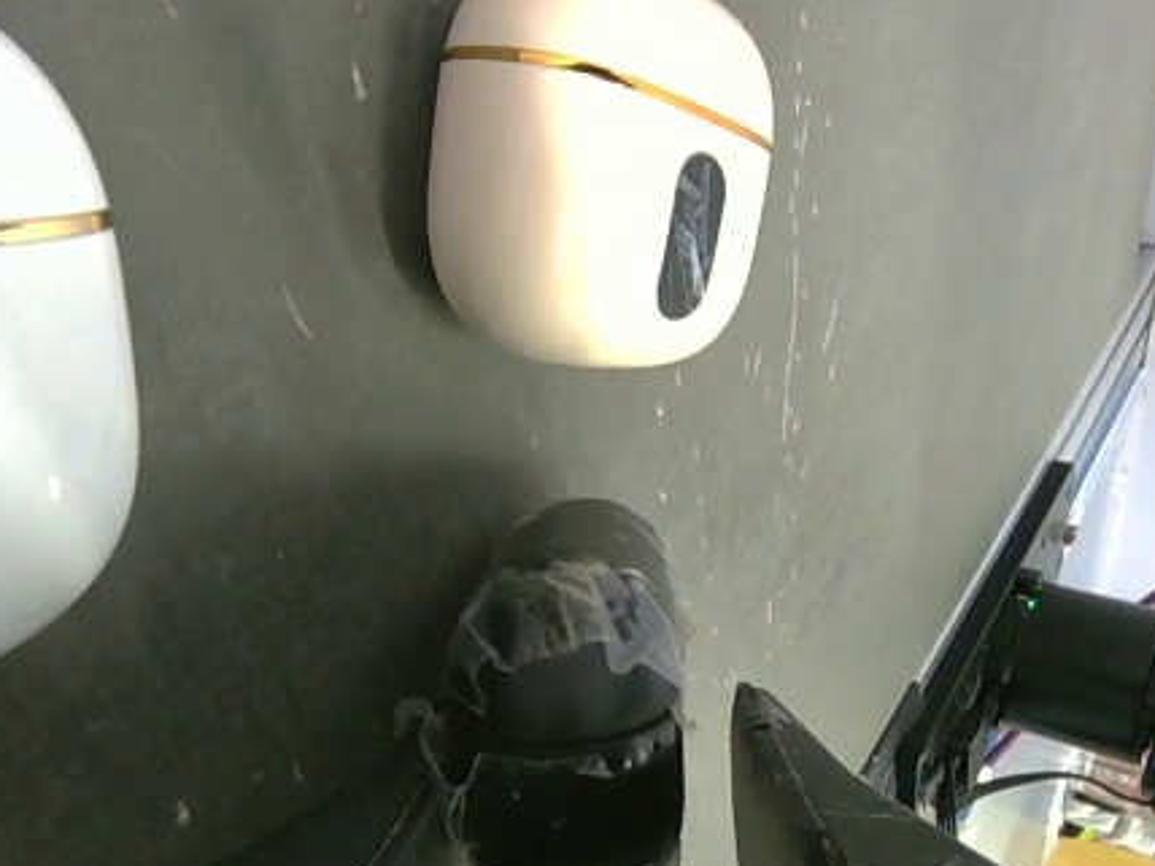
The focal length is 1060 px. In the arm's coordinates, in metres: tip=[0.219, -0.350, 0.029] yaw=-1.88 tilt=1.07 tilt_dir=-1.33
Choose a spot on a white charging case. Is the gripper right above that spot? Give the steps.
White charging case: at (603, 133)
Spot straight below the gripper: (507, 684)
Error right in the picture ≈ -0.012 m (as if seen from straight overhead; perspective puts the point's pixel right of the landing spot)
Error up in the picture ≈ 0.076 m
Picture right, in the arm's axes = (cos(yaw), sin(yaw)) = (cos(-1.88), sin(-1.88)) = (-0.304, -0.953)
Picture up, in the arm's axes = (-sin(yaw), cos(yaw)) = (0.953, -0.304)
Move = error right × picture right + error up × picture up = -0.012 × (-0.304, -0.953) + 0.076 × (0.953, -0.304) = (0.076, -0.012) m
Target = tip + move = (0.219, -0.350) + (0.076, -0.012) = (0.295, -0.362) m
Distance to move = √(0.076² + (-0.012)²) = 0.077 m
Lined up (within 0.02 m)? 0.077 ≥ 0.02, so no
